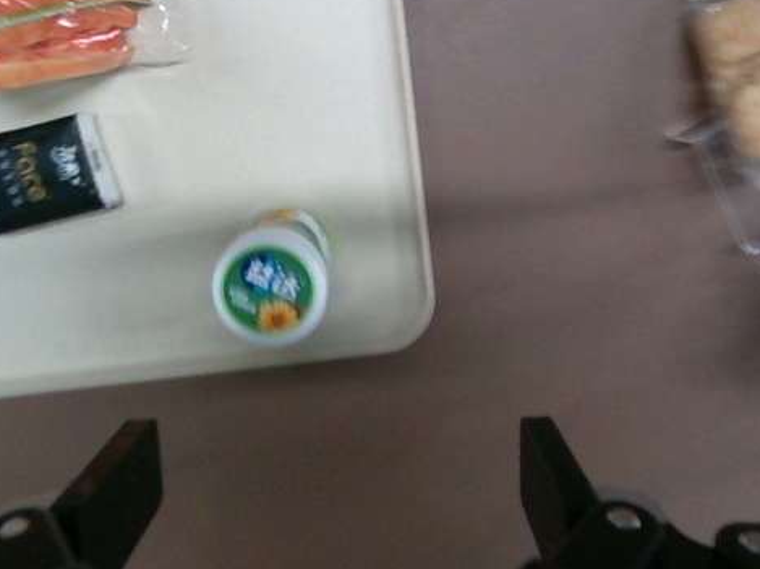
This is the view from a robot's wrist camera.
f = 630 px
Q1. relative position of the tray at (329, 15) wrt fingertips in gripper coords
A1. The fingertips need to go 23 millimeters left, 137 millimeters up and 219 millimeters forward.

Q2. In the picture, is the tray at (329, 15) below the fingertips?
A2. No.

